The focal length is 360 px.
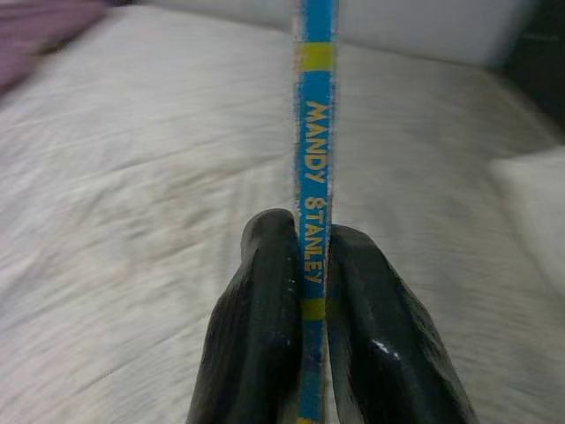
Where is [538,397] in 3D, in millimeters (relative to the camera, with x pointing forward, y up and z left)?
(403, -209, -282)

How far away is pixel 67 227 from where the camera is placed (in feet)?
1.486

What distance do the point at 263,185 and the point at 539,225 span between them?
1.483 ft

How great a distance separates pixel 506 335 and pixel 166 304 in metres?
0.422

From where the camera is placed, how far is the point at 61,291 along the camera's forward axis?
0.388m

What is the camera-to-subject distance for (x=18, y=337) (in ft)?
1.138

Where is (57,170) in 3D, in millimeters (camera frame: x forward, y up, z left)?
(526, 61, 337)

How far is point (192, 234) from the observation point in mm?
480

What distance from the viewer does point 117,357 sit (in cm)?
34.9

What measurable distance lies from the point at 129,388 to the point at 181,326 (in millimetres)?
74

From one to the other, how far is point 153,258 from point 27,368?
0.523 feet

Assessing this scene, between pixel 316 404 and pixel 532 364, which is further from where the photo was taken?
pixel 532 364

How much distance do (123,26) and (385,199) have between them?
0.842 meters

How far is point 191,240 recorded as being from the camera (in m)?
0.472

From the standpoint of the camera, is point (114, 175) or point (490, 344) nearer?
point (490, 344)

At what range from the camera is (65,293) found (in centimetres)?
38.8

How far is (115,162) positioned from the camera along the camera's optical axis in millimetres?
562

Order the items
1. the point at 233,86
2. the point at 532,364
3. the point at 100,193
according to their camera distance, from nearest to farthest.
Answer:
the point at 532,364 → the point at 100,193 → the point at 233,86

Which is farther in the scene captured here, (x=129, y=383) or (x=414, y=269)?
(x=414, y=269)

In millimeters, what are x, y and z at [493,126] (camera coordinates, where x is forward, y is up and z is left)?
(930, 220, -536)

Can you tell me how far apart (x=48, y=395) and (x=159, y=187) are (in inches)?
11.69

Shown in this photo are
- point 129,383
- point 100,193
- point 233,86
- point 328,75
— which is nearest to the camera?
point 328,75

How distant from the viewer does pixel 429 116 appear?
905mm
